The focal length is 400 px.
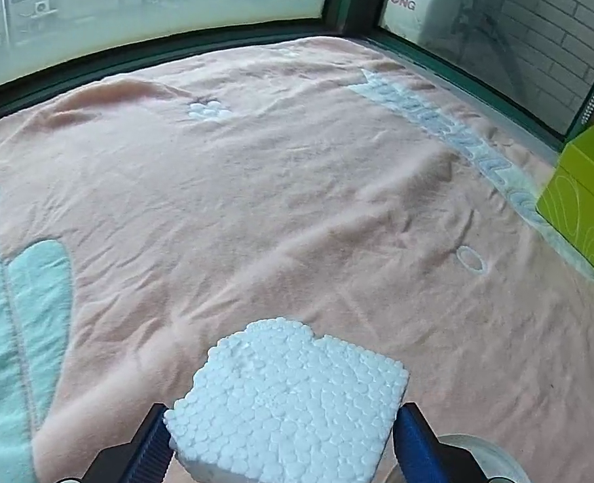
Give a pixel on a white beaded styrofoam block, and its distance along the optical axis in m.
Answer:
[290,418], 0.104 m

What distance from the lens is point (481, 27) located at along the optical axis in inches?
35.73

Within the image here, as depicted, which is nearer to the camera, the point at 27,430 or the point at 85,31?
the point at 27,430

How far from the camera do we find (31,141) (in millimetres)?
307

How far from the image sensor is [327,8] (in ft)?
2.163

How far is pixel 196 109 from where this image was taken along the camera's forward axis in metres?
0.374

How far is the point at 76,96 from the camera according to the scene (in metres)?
0.349

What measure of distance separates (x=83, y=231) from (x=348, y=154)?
0.229 m

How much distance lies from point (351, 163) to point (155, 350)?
231 millimetres

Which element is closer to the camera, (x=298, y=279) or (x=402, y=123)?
(x=298, y=279)

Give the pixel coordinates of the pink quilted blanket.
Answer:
[217, 229]

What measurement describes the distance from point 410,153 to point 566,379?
0.814 ft

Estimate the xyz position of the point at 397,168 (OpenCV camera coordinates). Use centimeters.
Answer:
(9.0, -6.8, 35.4)

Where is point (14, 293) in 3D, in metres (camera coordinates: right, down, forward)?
(-0.172, 0.025, 0.202)

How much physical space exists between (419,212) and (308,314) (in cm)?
14.3

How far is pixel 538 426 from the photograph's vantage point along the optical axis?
7.73 inches

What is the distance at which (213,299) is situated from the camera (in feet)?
0.731

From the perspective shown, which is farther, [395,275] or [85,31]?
[85,31]

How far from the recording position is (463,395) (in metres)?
0.206
